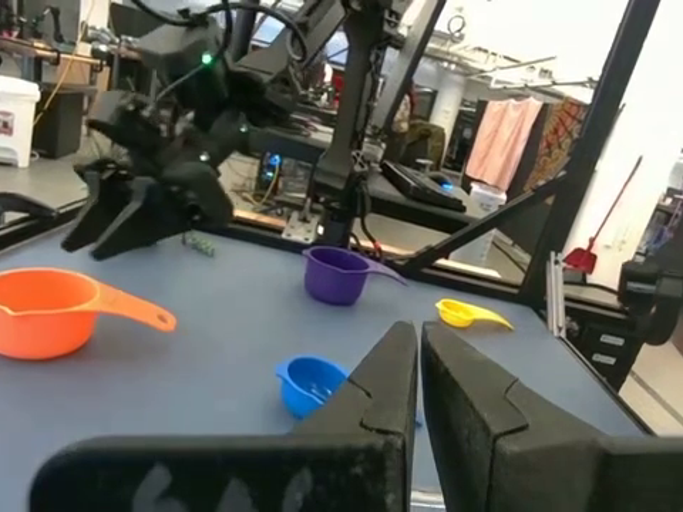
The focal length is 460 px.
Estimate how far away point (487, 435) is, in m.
0.06
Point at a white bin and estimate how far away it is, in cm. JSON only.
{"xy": [0, 97], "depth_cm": 331.3}
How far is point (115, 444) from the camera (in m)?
0.04
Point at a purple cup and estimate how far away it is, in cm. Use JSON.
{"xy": [333, 285], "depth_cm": 59.3}
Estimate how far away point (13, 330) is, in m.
0.34
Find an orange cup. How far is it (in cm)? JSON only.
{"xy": [26, 297], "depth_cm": 37.1}
